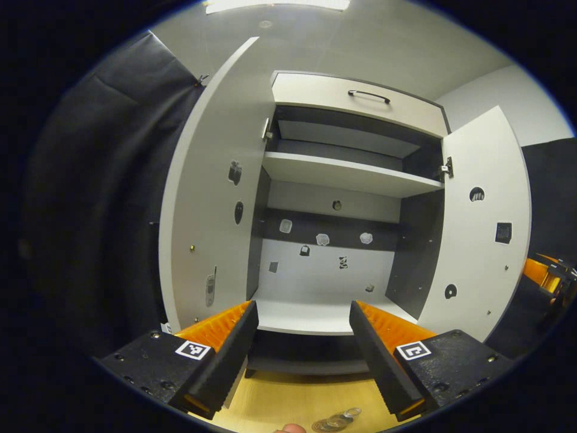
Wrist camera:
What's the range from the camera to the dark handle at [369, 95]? 37.9 centimetres.
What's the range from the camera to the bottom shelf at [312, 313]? 47.5 centimetres.
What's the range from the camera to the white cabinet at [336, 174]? 48.3 centimetres.
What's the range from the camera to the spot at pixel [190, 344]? 6.5 centimetres.
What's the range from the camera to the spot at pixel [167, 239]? 12.7 centimetres.
